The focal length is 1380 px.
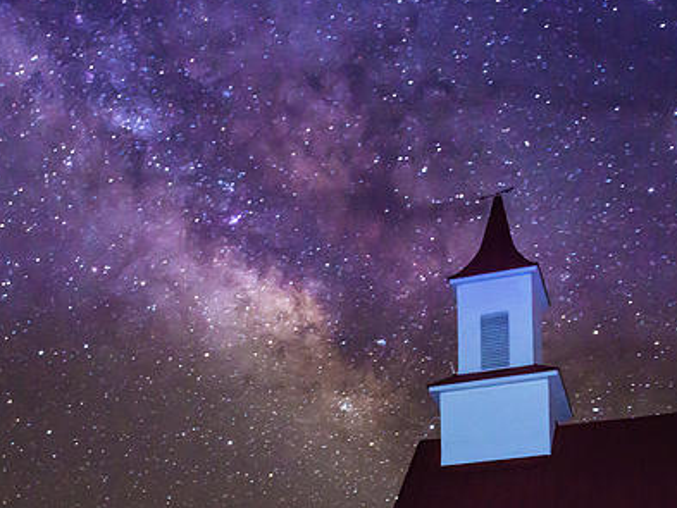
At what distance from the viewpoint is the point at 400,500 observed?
31.9 meters

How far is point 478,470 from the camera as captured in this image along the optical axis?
3214cm

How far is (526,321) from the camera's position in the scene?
33.4 meters

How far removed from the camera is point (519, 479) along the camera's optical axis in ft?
103

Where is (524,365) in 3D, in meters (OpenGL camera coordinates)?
(4.40, -2.65, -32.70)

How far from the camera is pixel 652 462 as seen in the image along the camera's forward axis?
30.4m

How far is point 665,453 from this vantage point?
3058 cm

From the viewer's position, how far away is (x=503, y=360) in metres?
33.3

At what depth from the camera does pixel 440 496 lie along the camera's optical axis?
31.6 m

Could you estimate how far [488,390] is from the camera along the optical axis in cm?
3285
